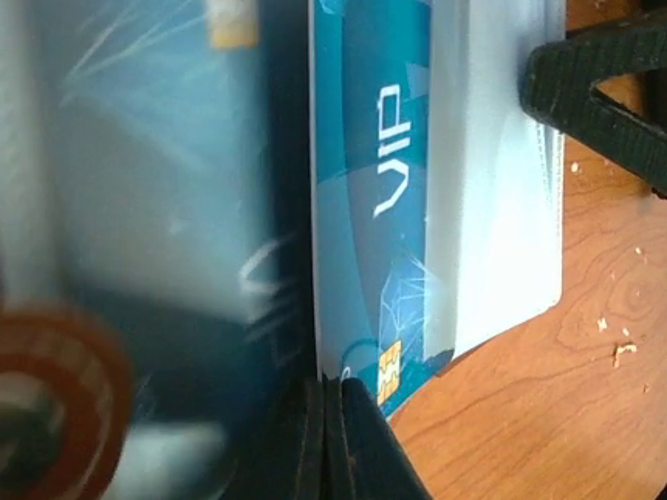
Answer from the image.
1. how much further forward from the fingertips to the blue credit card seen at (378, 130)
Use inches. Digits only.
1.1
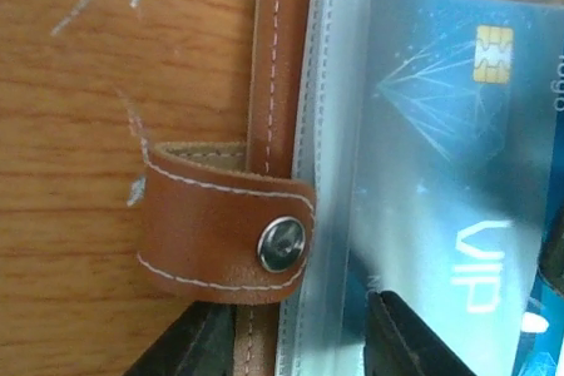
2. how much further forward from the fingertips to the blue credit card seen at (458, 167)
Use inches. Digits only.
0.6
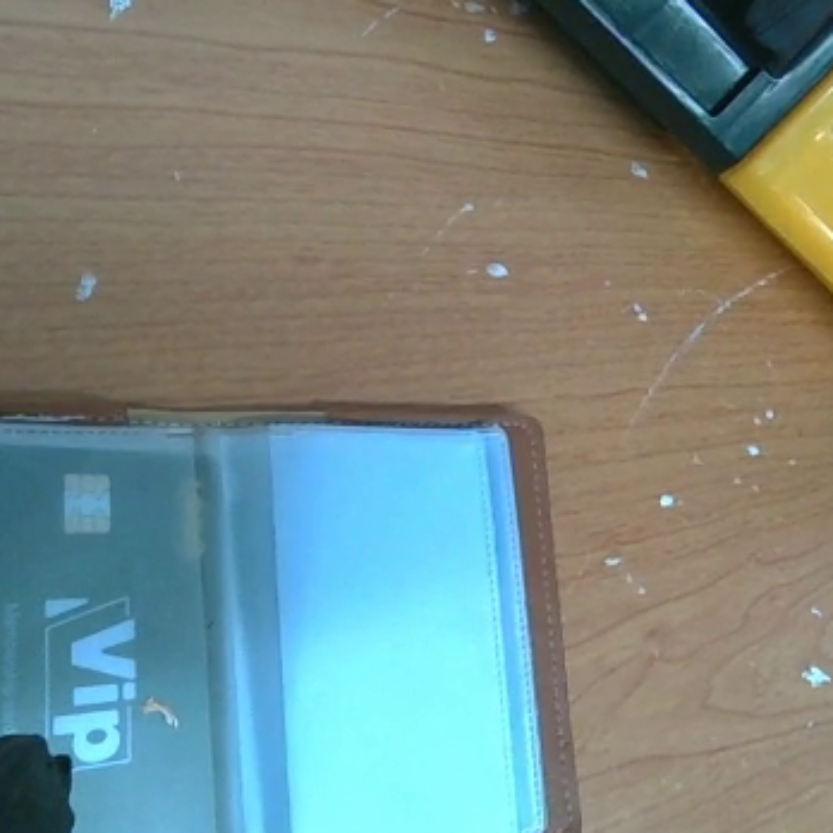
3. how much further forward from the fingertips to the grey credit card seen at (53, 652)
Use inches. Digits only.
2.4
